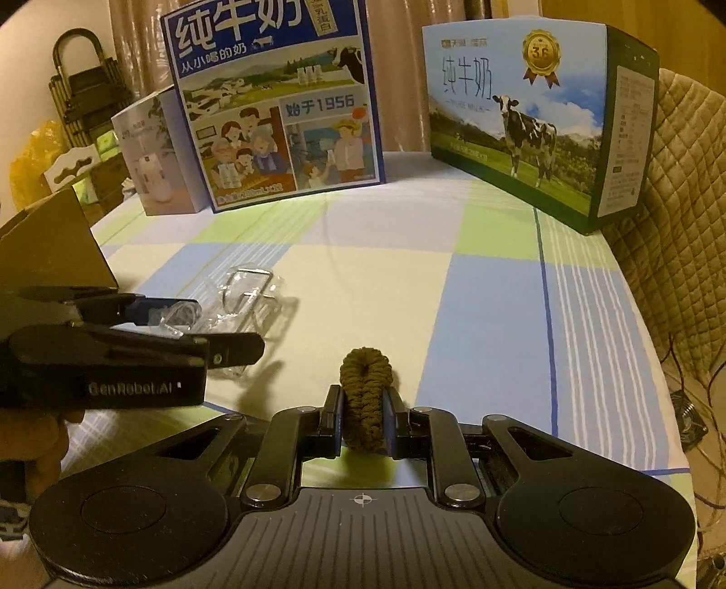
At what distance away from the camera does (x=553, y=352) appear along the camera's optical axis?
18.1cm

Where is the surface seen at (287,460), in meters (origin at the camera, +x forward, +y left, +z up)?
(0.068, 0.016, -0.032)

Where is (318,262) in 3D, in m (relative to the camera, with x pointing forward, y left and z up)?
(0.282, 0.038, 0.043)

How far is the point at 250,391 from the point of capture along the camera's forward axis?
0.190 m

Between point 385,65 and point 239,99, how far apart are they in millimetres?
1054

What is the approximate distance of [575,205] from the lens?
263 millimetres

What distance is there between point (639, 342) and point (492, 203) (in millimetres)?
214

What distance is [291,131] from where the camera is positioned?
340 millimetres

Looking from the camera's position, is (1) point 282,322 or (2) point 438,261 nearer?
(1) point 282,322

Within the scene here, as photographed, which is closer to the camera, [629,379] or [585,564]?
[585,564]

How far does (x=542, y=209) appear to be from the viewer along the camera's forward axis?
1.000ft

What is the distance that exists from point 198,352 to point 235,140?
307mm

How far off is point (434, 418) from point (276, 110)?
36.5cm

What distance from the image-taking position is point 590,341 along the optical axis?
0.181 m

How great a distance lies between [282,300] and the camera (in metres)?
0.250

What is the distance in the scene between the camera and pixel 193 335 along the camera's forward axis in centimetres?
15.1

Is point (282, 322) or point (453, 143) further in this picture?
point (453, 143)

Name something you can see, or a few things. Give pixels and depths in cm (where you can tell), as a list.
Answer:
- field [484, 158]: 35.6 cm
- small white box [154, 150]: 35.7 cm
- checked cloth [409, 281]: 24.8 cm
- cartoon family [246, 149]: 35.0 cm
- brown fuzzy hair tie [365, 399]
